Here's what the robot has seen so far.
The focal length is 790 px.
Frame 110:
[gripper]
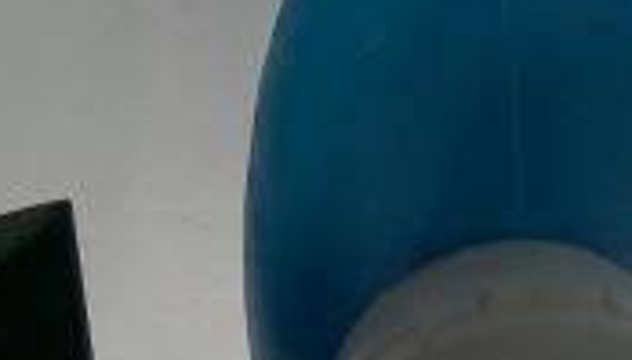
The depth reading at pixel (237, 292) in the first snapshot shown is 10.2 in.
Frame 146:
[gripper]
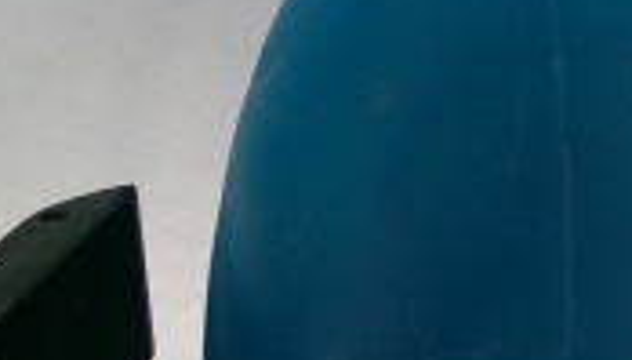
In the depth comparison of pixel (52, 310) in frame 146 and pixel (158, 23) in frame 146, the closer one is pixel (52, 310) in frame 146.
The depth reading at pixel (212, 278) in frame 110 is 10.2 in.
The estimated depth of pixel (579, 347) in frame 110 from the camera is 2.1 in.
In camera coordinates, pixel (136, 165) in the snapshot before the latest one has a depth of 9.8 in.
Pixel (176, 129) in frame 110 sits 9.7 in from the camera.
